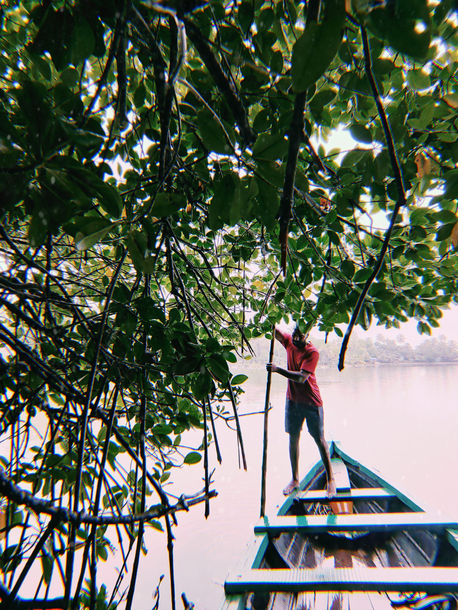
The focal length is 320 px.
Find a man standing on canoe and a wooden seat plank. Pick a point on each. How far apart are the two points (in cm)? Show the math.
Man standing on canoe: pixel (302, 402), depth ~ 333.3 cm
Wooden seat plank: pixel (347, 495), depth ~ 300.6 cm
Difference across the image ~ 83.3 cm
Depth difference = 333.3 - 300.6 = 32.7 cm
Total distance = sqrt(difference across the image**2 + depth difference**2) = sqrt(83.3**2 + 32.7**2) = 89.5 cm
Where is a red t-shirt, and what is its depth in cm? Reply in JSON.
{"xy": [305, 365], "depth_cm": 318.6}
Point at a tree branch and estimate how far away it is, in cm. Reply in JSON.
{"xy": [399, 194], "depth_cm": 87.9}
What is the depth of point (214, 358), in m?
1.103
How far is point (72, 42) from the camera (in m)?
0.952
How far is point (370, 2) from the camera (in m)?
0.798
